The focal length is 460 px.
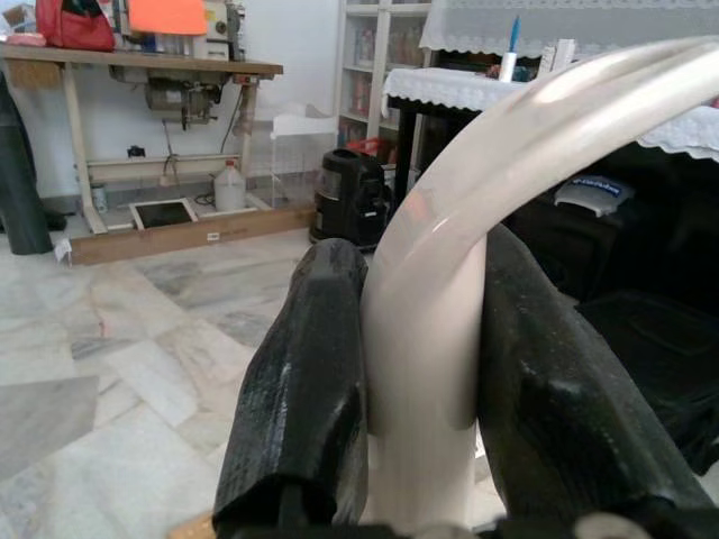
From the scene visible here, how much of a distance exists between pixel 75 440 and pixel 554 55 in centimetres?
166.5

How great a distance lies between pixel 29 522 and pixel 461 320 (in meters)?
1.051

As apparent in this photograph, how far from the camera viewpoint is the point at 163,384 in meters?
1.112

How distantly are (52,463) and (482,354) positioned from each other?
3.639 ft

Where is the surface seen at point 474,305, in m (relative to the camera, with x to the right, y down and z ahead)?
(0.016, 0.007, 0.065)

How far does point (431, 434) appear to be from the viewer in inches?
2.97

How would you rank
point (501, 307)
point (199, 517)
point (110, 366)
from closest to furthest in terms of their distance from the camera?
point (501, 307) < point (199, 517) < point (110, 366)

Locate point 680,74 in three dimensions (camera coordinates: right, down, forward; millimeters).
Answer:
(57, -33, 81)

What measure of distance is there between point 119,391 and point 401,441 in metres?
1.193

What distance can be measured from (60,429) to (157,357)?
0.279 metres

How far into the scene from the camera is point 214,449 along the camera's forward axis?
95.6cm

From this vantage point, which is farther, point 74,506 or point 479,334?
point 74,506

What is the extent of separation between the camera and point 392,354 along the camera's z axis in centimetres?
6.9

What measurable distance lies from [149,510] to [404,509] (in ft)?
3.112

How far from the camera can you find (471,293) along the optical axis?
65mm

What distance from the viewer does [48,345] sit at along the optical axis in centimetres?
119.4

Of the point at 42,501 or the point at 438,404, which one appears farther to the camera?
the point at 42,501

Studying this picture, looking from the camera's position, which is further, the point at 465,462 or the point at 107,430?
the point at 107,430

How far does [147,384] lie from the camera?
1107 mm

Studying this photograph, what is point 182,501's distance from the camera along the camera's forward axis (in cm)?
84.9

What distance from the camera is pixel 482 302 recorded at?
67mm

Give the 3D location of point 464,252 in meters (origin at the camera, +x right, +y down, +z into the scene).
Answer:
(0.014, -0.001, 0.064)

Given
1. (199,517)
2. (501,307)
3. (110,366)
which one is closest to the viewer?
(501,307)
